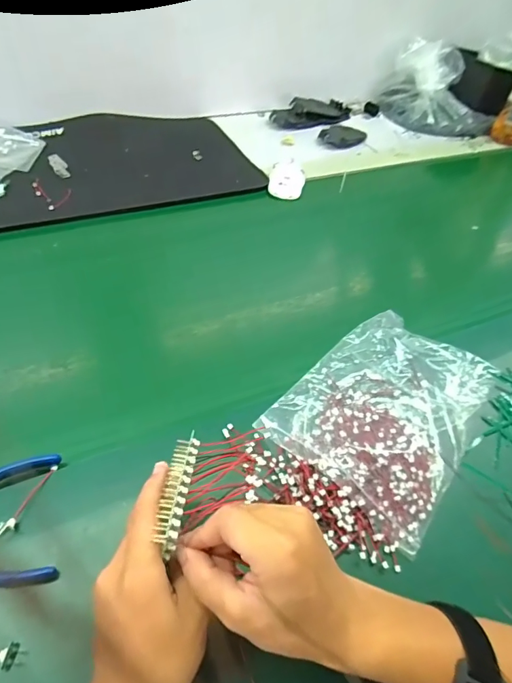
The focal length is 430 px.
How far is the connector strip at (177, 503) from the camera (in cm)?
28.3
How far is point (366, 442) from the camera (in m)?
0.425
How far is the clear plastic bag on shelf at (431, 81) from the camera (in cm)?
92.9
